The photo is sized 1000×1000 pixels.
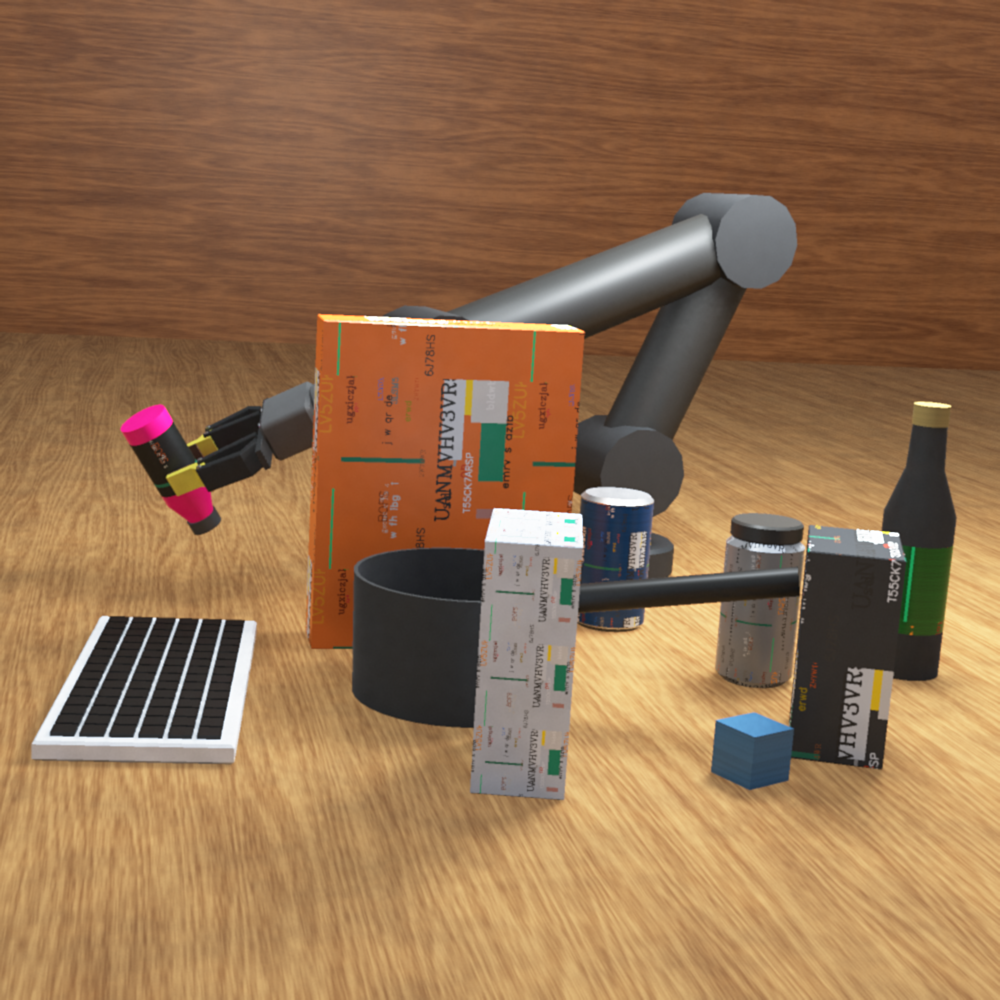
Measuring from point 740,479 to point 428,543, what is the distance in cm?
103.4

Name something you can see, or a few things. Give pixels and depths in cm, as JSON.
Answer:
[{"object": "can", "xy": [615, 549], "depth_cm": 137.3}]

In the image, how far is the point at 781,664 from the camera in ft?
4.098

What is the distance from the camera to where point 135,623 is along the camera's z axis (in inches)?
49.88

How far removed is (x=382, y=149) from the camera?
3.726 metres

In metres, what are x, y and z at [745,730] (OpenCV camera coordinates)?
(0.165, 0.155, 1.035)

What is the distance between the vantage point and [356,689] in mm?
1165

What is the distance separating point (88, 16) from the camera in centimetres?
352.0

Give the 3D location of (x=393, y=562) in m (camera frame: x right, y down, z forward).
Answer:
(-0.085, 0.050, 1.236)

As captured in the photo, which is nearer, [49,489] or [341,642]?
[341,642]

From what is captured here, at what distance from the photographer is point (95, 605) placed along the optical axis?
4.510ft

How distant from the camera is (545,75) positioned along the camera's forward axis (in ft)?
12.391

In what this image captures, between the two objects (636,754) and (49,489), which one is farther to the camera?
(49,489)

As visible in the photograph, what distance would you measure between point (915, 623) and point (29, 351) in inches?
95.43

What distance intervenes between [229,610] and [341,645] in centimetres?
14.9

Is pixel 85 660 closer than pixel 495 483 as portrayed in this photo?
Yes

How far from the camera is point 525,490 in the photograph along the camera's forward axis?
129.5cm

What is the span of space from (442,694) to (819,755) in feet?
0.891
